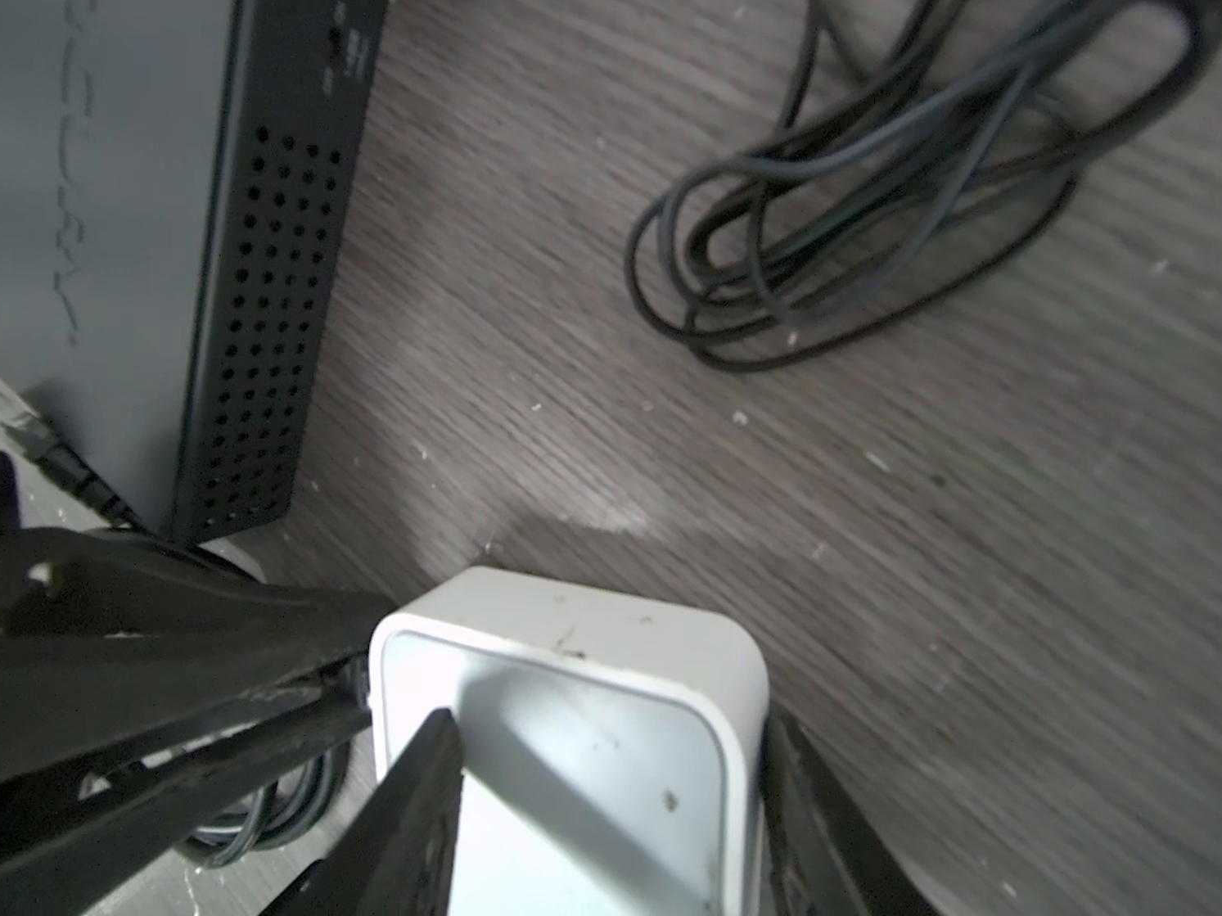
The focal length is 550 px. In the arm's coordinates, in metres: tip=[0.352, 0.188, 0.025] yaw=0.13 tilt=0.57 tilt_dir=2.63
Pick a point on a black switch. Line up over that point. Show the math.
Black switch: at (102, 189)
Going straight down, the gripper lands at: (617, 743)
Error right in the picture ≈ -0.108 m
Error up in the picture ≈ 0.094 m
Picture right, in the arm's axes = (cos(yaw), sin(yaw)) = (cos(0.13), sin(0.13)) = (0.992, 0.130)
Picture up, in the arm's axes = (-sin(yaw), cos(yaw)) = (-0.130, 0.992)
Move = error right × picture right + error up × picture up = -0.108 × (0.992, 0.130) + 0.094 × (-0.130, 0.992) = (-0.119, 0.079) m
Goal = tip + move = (0.352, 0.188) + (-0.119, 0.079) = (0.233, 0.267) m
Distance to move = √((-0.119)² + 0.079²) = 0.143 m
Lined up before the move (within 0.02 m)? 0.143 ≥ 0.02, so no
